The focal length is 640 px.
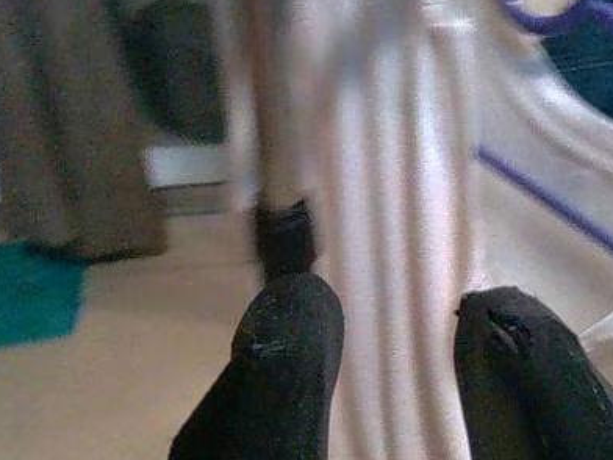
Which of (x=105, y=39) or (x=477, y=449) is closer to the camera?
(x=477, y=449)

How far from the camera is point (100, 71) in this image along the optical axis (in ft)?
3.632

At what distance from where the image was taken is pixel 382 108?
29.3cm

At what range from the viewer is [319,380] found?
73 millimetres

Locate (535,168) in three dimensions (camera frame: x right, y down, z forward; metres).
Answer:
(0.108, -0.029, 0.294)

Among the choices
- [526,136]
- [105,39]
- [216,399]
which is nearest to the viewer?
[216,399]

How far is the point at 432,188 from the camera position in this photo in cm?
29.5

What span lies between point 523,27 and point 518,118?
40mm

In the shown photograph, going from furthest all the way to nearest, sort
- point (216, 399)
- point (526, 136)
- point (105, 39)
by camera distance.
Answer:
point (105, 39), point (526, 136), point (216, 399)

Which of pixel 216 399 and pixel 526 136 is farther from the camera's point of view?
pixel 526 136

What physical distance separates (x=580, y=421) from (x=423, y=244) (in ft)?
0.799

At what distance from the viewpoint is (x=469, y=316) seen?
0.088 metres

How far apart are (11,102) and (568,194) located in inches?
39.59

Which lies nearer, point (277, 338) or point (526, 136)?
point (277, 338)

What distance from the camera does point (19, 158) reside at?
112.1 centimetres

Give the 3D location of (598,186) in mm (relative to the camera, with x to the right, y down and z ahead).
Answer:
(133, -20, 282)

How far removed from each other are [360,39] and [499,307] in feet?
0.741

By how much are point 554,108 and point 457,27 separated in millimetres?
57

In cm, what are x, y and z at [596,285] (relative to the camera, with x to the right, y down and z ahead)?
(13.7, 2.6, 29.0)

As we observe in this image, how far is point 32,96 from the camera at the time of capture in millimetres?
1085

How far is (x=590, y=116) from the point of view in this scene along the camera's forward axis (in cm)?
27.5

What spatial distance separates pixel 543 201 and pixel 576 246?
1.05 inches

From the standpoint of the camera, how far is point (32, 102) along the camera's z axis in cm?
109.0
